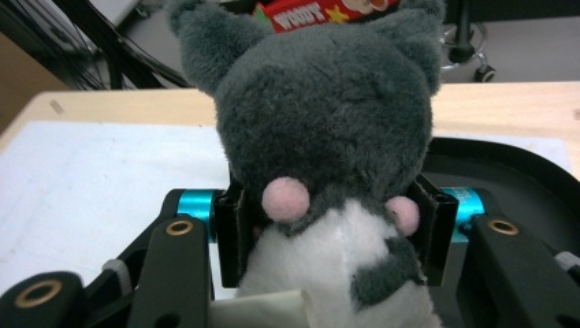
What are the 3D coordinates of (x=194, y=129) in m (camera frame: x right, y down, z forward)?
(-0.129, -0.047, 0.405)

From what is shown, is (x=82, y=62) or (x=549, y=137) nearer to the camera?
(x=549, y=137)

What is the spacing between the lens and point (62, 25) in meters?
1.567

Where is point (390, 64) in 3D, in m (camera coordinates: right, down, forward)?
(0.021, -0.020, 0.061)

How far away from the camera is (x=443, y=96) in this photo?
34.4 cm

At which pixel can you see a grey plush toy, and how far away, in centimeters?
[328,137], 5.5 centimeters

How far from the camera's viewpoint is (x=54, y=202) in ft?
1.343

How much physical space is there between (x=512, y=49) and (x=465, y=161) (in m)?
1.115

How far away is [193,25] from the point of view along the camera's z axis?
7.5cm

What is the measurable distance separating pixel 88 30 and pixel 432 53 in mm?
1436

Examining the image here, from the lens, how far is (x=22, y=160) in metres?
0.483

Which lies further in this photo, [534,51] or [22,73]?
[22,73]

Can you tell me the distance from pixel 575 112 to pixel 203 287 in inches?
15.32

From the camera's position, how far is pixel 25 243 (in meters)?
0.385

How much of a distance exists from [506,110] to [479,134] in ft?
0.141

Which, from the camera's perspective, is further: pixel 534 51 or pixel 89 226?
pixel 534 51

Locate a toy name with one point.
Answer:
(298,15)

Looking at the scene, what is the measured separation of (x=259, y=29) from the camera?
7.7cm

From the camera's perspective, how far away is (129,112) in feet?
1.582
